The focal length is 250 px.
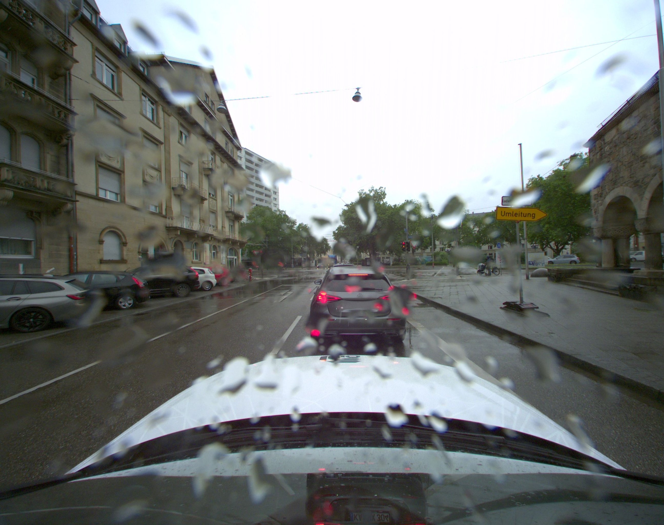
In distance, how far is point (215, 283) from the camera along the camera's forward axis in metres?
16.0

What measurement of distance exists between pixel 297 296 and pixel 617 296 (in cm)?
1090

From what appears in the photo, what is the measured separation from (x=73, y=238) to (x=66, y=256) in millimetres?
1007

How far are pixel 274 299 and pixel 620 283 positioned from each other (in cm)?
1170

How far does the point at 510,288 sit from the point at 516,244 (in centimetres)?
8452

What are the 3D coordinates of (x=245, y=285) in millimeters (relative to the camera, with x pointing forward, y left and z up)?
(20131, 7408, -1948)

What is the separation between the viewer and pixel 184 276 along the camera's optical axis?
13023 millimetres

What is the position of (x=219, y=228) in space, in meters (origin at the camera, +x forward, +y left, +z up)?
(30.15, 14.19, 3.87)

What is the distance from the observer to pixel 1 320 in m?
6.23

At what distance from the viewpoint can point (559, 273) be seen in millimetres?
11857

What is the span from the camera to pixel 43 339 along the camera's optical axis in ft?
21.5

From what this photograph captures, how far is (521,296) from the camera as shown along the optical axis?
27.5 feet

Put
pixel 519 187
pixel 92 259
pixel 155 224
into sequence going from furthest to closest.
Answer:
pixel 155 224 > pixel 92 259 > pixel 519 187

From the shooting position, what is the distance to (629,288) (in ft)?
23.2

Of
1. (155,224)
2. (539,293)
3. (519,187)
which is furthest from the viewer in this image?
(155,224)

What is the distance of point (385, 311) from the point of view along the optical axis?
4.23 m

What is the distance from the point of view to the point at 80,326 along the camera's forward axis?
7.25 m

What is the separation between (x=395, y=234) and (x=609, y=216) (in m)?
47.8

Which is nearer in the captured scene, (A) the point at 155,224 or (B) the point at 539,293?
(B) the point at 539,293

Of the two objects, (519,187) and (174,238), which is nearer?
(519,187)

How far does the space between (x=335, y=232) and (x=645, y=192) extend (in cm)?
5756

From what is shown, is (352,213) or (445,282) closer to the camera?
(445,282)

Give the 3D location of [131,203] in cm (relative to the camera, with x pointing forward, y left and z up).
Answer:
(1726, 1426, 397)
